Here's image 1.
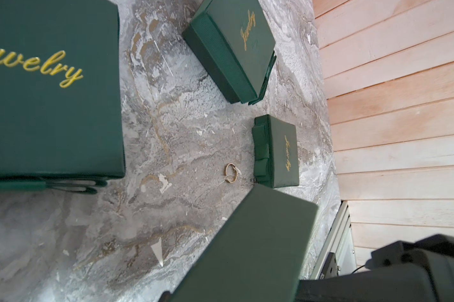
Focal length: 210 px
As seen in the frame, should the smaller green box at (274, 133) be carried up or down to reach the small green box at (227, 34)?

up

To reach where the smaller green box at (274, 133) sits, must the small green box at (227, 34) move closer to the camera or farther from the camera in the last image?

farther

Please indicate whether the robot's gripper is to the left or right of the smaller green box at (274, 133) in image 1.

left

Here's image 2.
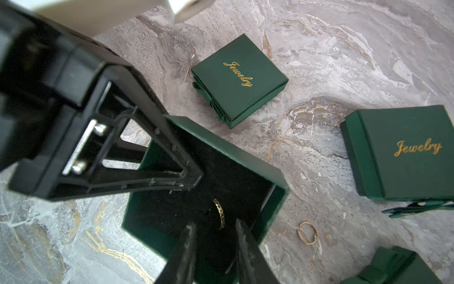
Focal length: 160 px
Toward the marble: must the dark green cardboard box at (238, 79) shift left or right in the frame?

right

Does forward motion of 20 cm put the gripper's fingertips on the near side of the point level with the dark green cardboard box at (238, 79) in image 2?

no

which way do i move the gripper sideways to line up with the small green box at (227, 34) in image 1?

right

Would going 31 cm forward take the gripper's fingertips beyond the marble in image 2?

yes

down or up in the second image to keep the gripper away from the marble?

down

